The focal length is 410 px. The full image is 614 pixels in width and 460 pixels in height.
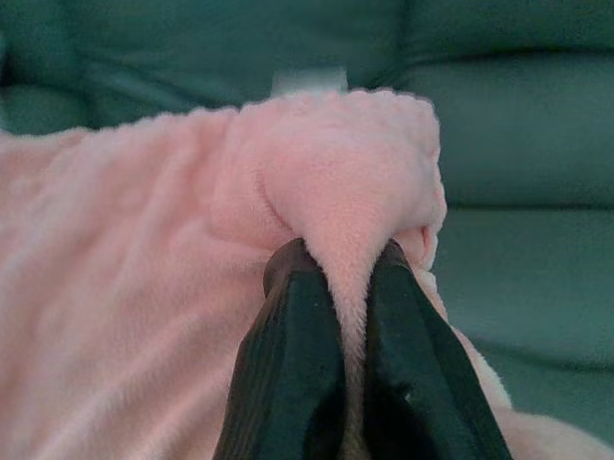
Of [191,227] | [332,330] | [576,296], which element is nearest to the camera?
[332,330]

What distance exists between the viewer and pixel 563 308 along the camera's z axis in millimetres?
497

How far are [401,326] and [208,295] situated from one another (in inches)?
2.16

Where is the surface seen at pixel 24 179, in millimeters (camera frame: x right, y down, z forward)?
(-100, -18, 142)

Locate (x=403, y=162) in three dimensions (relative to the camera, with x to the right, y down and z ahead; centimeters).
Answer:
(2.2, -1.5, 9.2)

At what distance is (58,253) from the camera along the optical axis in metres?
0.116

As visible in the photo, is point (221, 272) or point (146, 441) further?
point (221, 272)

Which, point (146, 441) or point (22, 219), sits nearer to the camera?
point (146, 441)

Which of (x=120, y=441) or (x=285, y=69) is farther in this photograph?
(x=285, y=69)

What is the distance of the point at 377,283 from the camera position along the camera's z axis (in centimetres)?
6.8

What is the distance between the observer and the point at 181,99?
2.017 ft

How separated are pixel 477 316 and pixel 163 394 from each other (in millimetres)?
479

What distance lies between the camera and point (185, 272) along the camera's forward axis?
0.346 ft

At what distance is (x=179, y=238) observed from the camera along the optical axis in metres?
0.116

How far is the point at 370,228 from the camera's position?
0.076 meters

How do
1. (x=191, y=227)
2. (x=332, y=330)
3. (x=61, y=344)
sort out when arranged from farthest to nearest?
1. (x=191, y=227)
2. (x=61, y=344)
3. (x=332, y=330)

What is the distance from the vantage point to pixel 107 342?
0.314 feet

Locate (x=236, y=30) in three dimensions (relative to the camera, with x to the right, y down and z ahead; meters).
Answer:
(-0.100, -0.285, 0.570)

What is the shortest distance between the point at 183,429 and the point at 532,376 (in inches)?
18.49

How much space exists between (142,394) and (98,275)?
1.60 inches

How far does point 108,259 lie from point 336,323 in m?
0.079

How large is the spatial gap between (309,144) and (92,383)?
7.3cm

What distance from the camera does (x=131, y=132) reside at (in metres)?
0.150
